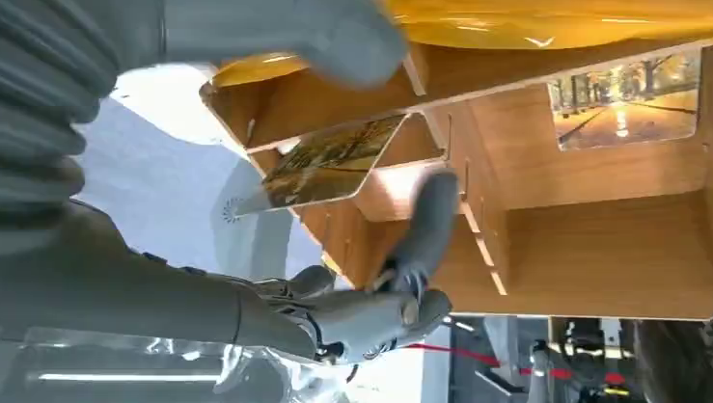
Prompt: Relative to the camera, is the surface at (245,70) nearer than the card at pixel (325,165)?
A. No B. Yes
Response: A

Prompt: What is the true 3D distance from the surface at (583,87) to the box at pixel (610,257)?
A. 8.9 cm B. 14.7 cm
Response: A

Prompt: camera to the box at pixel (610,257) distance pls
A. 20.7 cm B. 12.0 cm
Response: A

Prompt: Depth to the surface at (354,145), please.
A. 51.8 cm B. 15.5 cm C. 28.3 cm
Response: B

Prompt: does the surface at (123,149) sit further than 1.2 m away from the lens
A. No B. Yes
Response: B

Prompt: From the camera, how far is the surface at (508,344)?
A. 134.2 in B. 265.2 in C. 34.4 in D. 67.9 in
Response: A

